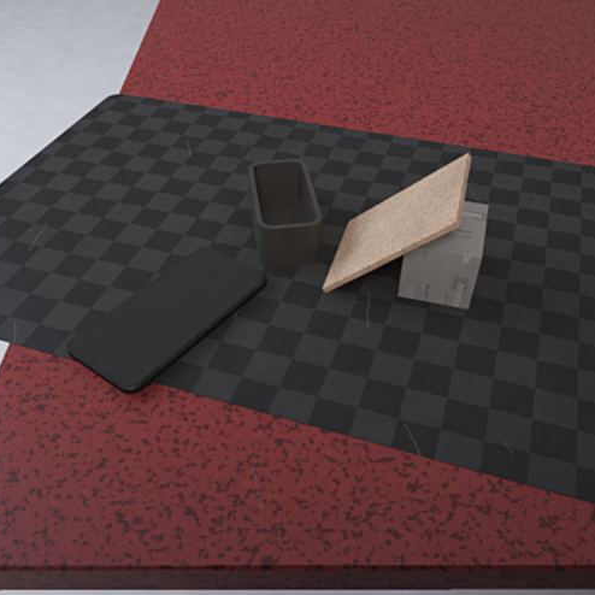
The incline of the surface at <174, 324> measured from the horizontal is 0°.
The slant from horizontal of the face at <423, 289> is 90°.
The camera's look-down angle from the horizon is 42°.
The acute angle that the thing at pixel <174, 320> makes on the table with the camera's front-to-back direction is 36°.
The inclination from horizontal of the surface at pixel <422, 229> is 42°.
